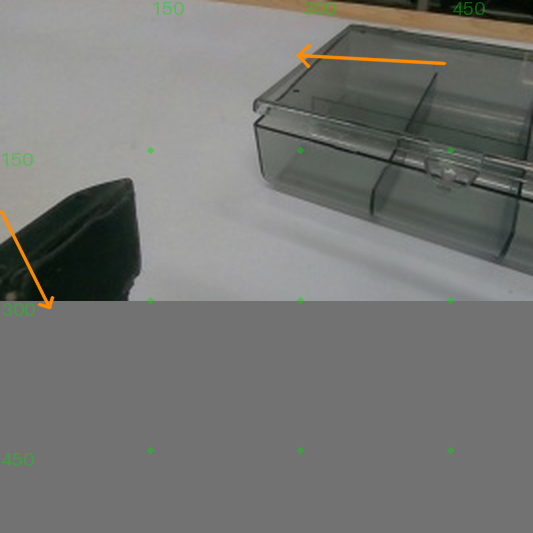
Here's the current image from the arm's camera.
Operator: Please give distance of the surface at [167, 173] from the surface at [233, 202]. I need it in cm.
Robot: 4.9 cm
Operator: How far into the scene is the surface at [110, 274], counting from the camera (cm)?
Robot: 7.7 cm
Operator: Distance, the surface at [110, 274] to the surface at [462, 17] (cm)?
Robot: 47.0 cm
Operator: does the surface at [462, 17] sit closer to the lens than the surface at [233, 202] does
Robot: No
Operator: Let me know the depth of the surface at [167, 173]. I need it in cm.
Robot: 25.0 cm
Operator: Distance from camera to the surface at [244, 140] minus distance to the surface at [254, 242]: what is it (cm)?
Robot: 6.7 cm
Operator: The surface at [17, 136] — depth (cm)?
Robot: 29.2 cm
